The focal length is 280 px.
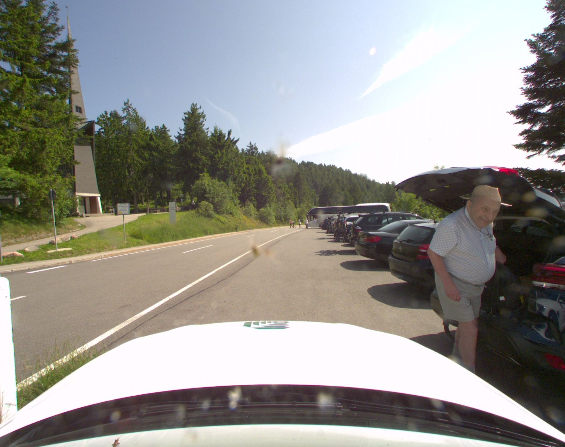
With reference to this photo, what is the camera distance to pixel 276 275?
7.43 metres

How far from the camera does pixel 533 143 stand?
11.9 meters

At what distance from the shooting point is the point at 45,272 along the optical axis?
29.5 ft

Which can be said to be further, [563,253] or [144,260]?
[144,260]

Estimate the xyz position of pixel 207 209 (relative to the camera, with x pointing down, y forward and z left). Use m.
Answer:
(-1.93, 38.25, 10.69)

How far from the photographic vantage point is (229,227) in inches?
1566

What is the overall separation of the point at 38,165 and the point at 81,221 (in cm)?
1062

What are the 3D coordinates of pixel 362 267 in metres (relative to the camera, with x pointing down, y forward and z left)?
(1.25, 8.42, -2.30)

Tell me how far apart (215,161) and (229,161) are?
403 centimetres

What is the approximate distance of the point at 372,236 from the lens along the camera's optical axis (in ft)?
27.2

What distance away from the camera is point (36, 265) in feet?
35.0

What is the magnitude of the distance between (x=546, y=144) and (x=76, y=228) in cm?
3086

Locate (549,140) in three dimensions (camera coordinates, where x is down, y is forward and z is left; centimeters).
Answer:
(-300, 1084, -966)

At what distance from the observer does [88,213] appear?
1484 inches

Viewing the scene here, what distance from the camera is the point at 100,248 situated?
16151 millimetres

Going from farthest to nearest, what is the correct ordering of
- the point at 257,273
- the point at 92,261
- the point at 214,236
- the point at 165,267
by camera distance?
the point at 214,236, the point at 92,261, the point at 165,267, the point at 257,273

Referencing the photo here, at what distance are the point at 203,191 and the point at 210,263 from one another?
116ft

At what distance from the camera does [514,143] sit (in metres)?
13.4

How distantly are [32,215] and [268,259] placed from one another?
2212 centimetres

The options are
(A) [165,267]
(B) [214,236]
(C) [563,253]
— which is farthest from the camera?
(B) [214,236]

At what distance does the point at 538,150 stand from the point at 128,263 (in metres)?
17.6

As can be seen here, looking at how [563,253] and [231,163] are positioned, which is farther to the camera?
[231,163]

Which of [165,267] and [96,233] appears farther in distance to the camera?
[96,233]
